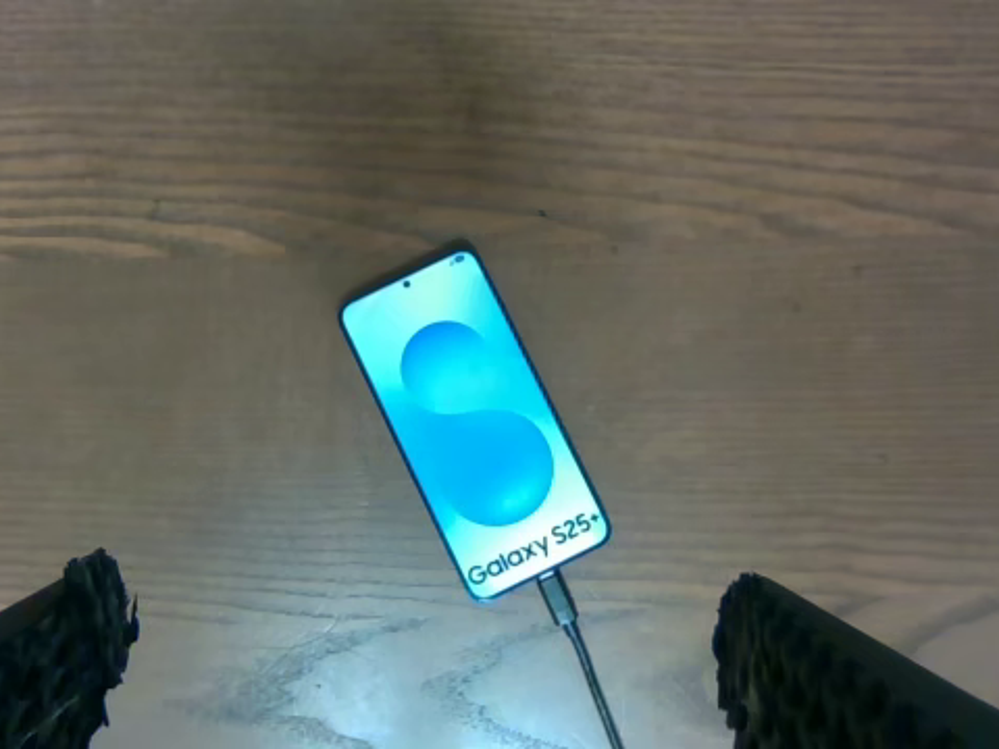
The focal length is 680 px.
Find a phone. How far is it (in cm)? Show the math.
Position in the image: (508, 492)
Edge pixels: (399, 274), (545, 570)
Apparent span = √((545 - 399)² + (570 - 274)²) = 330 px
True span ≈ 15.8 cm
Distance from the camera = focal length · true span / apparent span = 680 · 15.8 / 330 = 32.6 cm
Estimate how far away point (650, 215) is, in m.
0.34
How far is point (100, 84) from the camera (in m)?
0.34
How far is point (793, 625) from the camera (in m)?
0.08
